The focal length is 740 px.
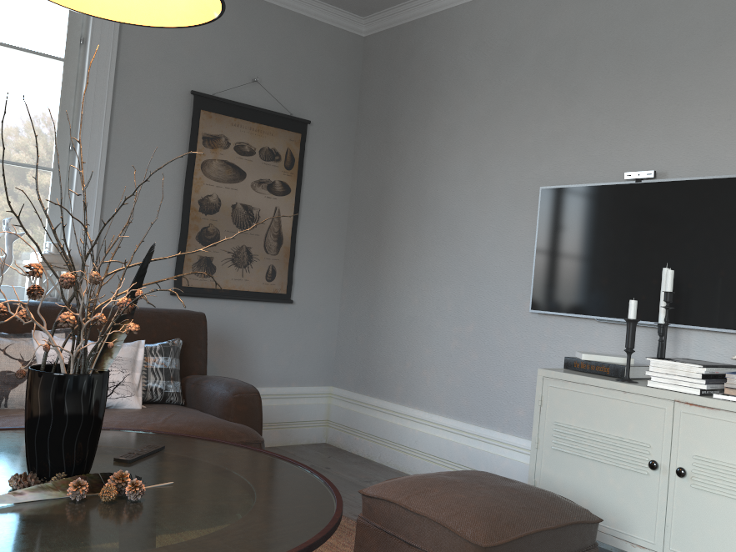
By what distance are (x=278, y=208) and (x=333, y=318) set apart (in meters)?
0.83

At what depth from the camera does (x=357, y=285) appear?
469 cm

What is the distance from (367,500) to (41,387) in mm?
1037

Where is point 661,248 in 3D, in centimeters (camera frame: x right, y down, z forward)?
(122, -12, 305)

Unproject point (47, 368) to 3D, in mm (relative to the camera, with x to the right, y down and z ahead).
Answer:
(-773, 224, 1798)

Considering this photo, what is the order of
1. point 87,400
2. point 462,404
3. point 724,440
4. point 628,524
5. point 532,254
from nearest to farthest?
point 87,400 < point 724,440 < point 628,524 < point 532,254 < point 462,404

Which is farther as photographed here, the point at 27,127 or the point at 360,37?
the point at 360,37

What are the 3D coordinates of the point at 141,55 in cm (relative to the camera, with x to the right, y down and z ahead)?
(-121, -117, 393)

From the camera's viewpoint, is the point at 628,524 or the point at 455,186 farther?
the point at 455,186

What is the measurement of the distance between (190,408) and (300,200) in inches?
67.4

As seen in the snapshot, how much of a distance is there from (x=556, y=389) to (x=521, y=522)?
2.94 feet

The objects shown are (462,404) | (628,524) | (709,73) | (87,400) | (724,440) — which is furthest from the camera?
(462,404)

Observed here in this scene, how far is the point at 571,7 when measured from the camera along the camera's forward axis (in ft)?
11.6

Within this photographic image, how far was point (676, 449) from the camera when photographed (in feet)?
7.98

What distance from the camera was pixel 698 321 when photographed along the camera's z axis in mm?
2900

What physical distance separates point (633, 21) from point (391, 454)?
8.51ft

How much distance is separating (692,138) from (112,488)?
2.56 meters

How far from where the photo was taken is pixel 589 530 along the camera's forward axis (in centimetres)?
217

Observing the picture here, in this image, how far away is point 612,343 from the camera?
3.23 meters

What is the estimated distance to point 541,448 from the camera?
9.36ft

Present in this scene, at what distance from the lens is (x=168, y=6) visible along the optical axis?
6.48ft

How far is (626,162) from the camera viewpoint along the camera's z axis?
325 cm

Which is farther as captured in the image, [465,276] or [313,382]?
[313,382]
